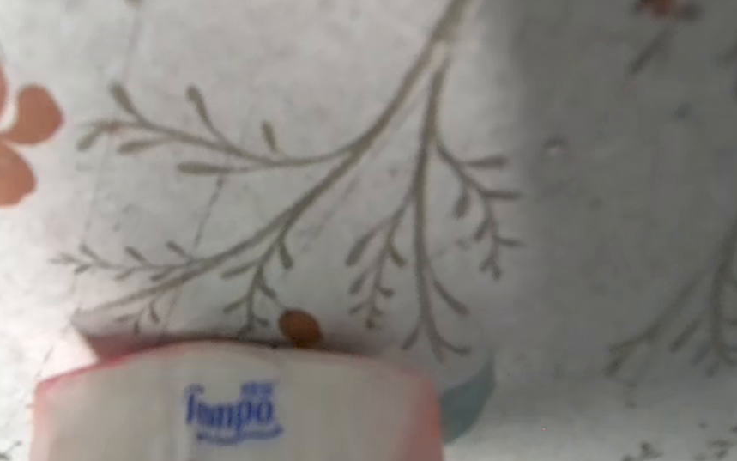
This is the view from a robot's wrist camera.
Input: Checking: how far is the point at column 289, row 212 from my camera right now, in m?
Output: 0.068 metres
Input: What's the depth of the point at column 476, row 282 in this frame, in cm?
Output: 8.2 centimetres
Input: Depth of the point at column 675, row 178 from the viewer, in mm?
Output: 75 millimetres
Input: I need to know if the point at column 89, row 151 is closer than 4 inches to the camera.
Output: yes
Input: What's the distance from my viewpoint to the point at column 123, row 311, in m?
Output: 0.073 metres
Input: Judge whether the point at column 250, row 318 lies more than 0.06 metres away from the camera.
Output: yes
